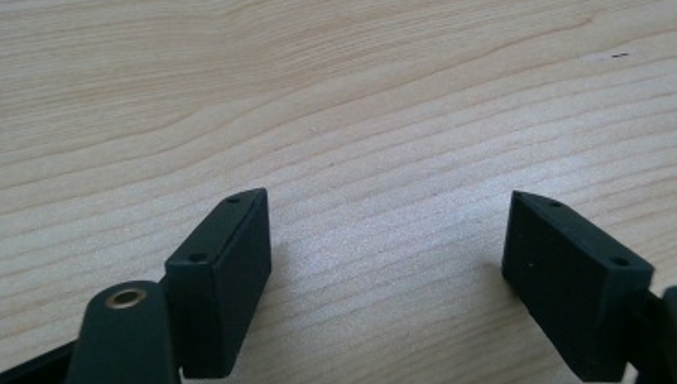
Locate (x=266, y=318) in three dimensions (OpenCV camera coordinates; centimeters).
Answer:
(-1.8, 3.2, 10.3)

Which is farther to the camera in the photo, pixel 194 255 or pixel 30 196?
pixel 30 196

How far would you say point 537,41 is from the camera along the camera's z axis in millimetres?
152

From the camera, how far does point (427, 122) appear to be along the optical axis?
133mm

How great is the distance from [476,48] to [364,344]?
4.52 inches

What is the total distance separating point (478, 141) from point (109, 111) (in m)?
0.124

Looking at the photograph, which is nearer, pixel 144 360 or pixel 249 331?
pixel 144 360

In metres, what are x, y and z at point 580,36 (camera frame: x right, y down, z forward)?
(0.094, -0.061, 0.153)

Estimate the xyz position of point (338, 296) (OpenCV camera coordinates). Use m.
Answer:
(0.000, 0.027, 0.105)

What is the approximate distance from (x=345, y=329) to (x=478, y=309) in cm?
3.5

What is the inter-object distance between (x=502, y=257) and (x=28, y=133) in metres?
0.153

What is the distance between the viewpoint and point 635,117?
0.133m

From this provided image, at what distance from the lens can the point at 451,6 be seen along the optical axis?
0.163 meters

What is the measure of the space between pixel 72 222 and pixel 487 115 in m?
0.133

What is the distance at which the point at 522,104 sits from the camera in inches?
5.36

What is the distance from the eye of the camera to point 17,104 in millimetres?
140

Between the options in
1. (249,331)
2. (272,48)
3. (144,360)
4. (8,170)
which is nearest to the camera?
(144,360)

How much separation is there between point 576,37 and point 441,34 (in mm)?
52

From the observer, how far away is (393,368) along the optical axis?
9.7 centimetres

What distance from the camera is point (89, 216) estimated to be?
0.387ft

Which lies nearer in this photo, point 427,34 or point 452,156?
point 452,156

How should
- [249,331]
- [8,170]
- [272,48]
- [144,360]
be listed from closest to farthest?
[144,360]
[249,331]
[8,170]
[272,48]

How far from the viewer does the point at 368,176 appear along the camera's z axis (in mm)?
123
